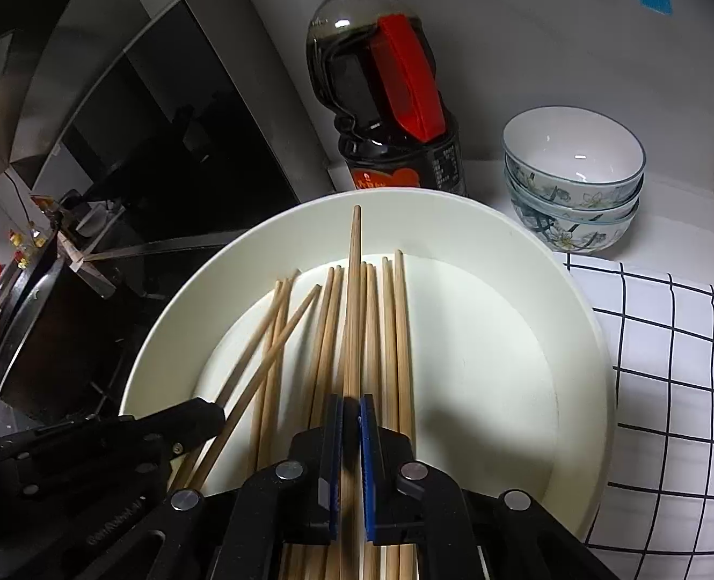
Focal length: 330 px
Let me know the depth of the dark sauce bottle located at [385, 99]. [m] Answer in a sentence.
It's 0.215 m away.
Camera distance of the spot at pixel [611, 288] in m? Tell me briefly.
Maybe 0.194 m.
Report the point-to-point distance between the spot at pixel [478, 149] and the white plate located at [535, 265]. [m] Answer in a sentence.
I'd say 0.193 m.
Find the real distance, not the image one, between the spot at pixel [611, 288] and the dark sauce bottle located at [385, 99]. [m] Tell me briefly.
~0.216 m
